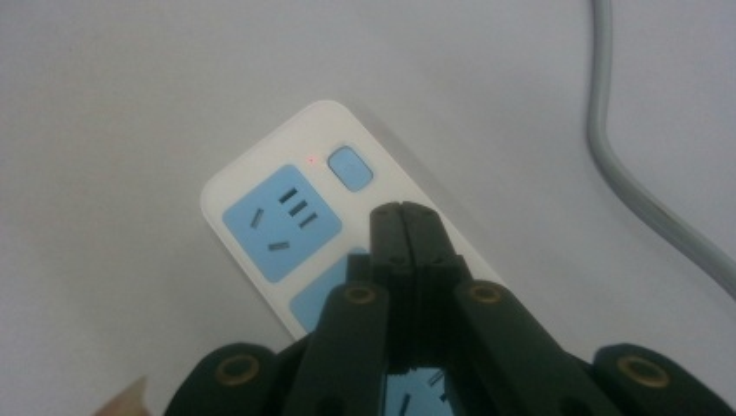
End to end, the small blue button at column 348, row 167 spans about 2 cm.
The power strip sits 14 cm from the camera.
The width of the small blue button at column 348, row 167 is 1 cm.
